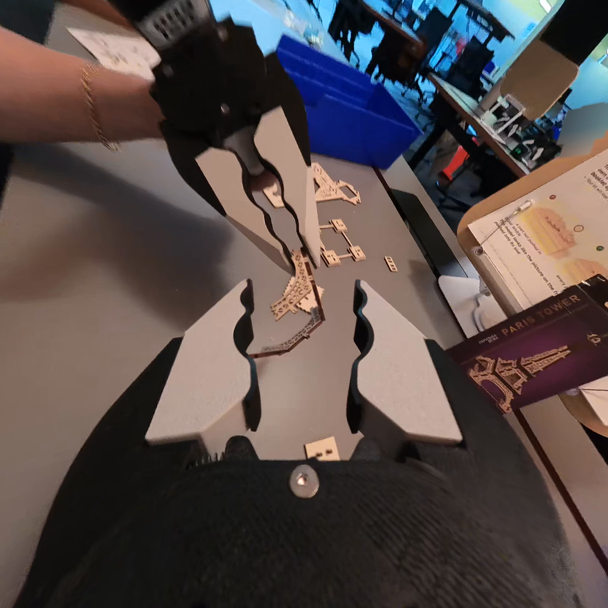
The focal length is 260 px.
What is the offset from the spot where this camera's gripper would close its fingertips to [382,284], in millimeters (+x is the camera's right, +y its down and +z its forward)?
(124, -16, 252)

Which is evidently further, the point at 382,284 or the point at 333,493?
the point at 382,284

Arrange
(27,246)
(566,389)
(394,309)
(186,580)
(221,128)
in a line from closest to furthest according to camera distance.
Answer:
(186,580)
(394,309)
(221,128)
(27,246)
(566,389)

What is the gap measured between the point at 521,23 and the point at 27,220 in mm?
7395

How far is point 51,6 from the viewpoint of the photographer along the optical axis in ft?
1.348

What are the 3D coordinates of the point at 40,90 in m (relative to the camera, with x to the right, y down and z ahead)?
(-0.220, -0.178, 0.212)

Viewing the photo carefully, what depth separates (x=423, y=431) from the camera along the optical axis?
6.2cm

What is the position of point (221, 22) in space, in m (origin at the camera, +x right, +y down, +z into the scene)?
(-0.050, -0.170, 0.154)

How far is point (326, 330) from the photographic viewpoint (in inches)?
12.27

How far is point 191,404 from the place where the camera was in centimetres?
6.8

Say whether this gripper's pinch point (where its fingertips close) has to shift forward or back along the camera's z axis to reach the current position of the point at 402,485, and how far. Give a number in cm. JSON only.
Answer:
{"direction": "back", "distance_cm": 10.3}

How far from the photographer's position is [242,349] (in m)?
0.099

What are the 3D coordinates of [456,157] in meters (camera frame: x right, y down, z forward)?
(1.682, -1.622, 2.820)

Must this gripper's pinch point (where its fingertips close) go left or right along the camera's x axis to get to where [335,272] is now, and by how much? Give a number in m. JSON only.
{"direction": "right", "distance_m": 0.046}

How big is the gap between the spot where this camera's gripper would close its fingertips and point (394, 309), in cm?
6.2

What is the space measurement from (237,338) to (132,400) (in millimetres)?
36

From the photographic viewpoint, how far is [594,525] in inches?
13.57

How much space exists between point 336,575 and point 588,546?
525 mm

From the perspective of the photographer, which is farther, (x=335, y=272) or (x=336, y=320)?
(x=335, y=272)

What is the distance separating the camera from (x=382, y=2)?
2.865 metres

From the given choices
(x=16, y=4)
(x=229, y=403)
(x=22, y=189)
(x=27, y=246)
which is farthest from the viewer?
(x=16, y=4)

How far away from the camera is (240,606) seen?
0.037 metres

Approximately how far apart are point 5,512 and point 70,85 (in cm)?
31.0

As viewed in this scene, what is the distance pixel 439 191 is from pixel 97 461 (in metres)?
3.359

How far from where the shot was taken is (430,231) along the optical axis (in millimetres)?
578

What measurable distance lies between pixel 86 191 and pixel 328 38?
1209 millimetres

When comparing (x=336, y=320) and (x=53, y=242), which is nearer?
(x=53, y=242)
